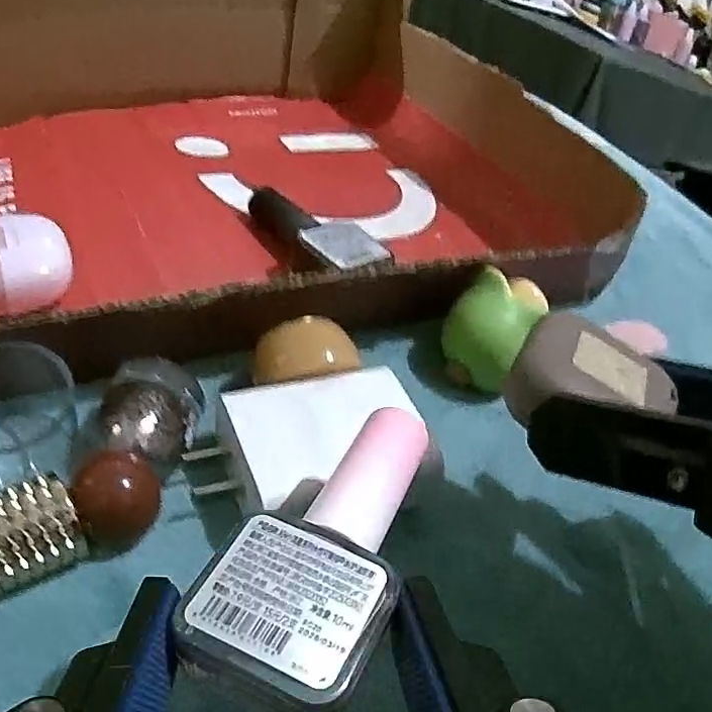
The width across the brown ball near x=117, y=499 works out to 2.5 centimetres.
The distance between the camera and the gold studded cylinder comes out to 14.7 centimetres.
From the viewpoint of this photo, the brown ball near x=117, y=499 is 16.0 centimetres away.
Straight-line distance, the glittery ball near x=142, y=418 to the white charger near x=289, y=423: 4.2 centimetres.
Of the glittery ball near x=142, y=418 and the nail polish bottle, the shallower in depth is the nail polish bottle.
